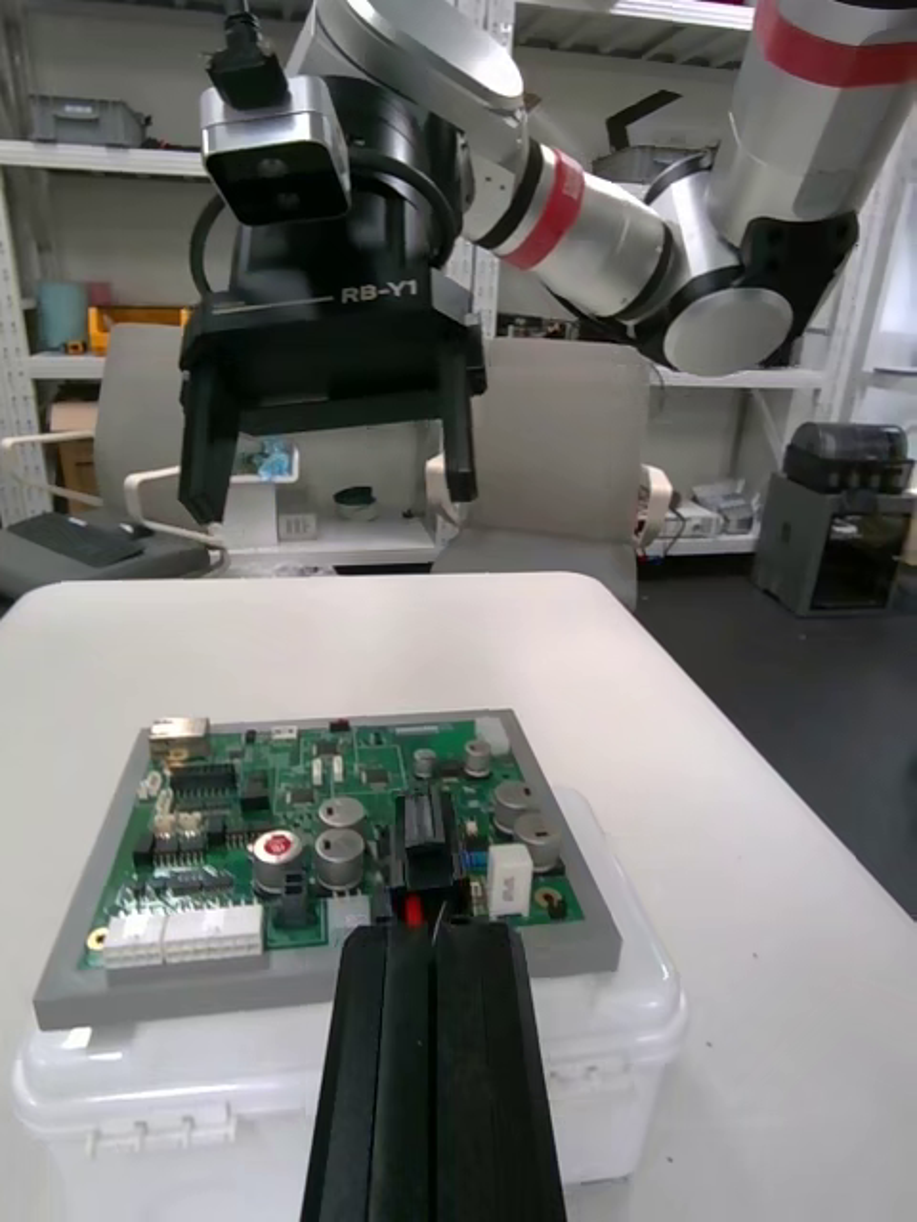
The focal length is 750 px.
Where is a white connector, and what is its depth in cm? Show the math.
Location: (191, 936)
Endpoints: (164, 938), (261, 929)
Span in the image = √((261 - 164)² + (938 - 929)²) = 97 px
True span ≈ 3.1 cm
Depth = focal length × true span / span in the image = 750 × 3.1 / 97 = 24.0 cm
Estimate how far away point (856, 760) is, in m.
1.890
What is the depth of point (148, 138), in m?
2.181
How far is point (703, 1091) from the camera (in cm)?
36.7
